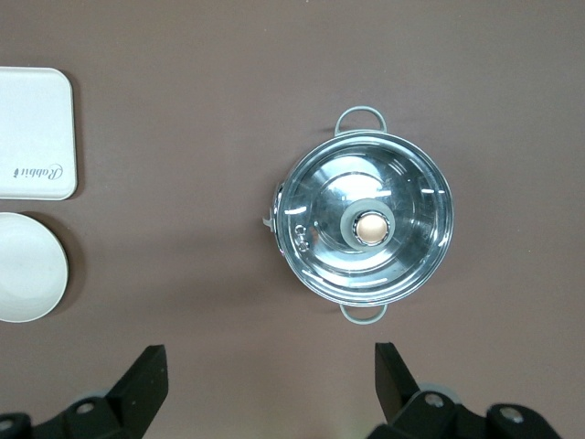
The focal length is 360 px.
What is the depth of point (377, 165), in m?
0.541
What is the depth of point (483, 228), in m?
0.605
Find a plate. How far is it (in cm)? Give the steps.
Pixel: (33, 258)
Edges: (34, 219), (34, 319)
Apparent span = 319 - 219 = 100 px
True span ~ 18.2 cm
Depth = focal length * true span / apparent span = 360 * 18.2 / 100 = 65.5 cm
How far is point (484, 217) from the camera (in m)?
0.603
